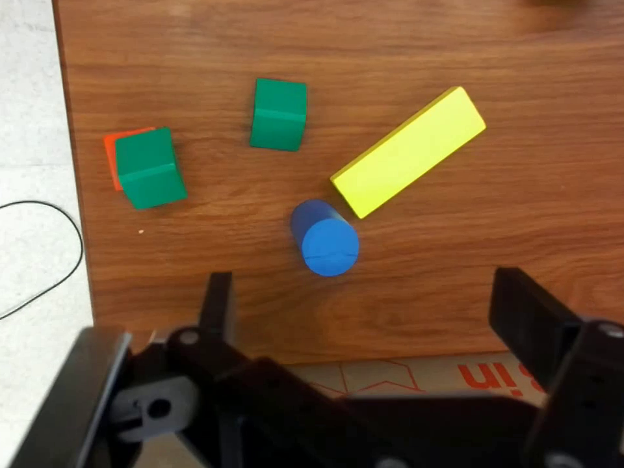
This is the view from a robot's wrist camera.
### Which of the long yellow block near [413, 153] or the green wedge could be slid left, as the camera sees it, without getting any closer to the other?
the green wedge

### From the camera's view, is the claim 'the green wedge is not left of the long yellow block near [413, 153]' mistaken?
yes

